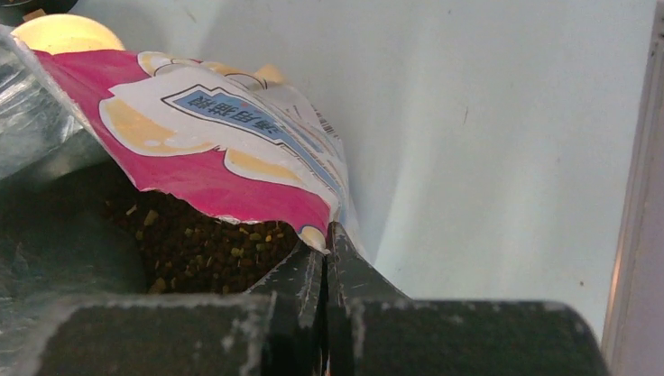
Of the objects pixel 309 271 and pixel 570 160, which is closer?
pixel 309 271

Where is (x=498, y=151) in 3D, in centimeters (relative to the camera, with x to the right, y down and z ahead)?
(21.5, -4.8, 50.2)

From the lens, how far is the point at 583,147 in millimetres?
525

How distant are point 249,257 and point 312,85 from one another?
233mm

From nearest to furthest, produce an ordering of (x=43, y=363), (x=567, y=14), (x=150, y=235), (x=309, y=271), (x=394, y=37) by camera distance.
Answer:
(x=43, y=363) < (x=309, y=271) < (x=150, y=235) < (x=394, y=37) < (x=567, y=14)

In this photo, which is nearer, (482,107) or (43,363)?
(43,363)

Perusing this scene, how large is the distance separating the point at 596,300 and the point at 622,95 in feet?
0.96

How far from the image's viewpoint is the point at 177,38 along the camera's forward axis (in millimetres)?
456

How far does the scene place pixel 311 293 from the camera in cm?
8.1

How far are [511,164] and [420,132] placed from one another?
0.421ft

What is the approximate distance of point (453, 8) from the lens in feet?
1.73

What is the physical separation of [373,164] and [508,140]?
18.7 centimetres

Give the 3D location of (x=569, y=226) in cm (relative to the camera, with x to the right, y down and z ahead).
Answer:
(30.7, 5.0, 50.2)

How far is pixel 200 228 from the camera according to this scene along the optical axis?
34.3 centimetres

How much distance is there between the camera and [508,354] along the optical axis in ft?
0.11

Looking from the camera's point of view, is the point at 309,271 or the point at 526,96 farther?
the point at 526,96

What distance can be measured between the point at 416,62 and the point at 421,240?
0.23 meters

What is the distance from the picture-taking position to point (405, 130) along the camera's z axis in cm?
48.5

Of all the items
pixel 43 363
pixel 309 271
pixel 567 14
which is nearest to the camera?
pixel 43 363

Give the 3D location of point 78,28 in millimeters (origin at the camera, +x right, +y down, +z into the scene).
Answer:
(-263, -166, 393)

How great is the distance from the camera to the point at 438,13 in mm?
521

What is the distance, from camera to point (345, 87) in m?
0.48

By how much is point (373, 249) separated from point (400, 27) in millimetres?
291
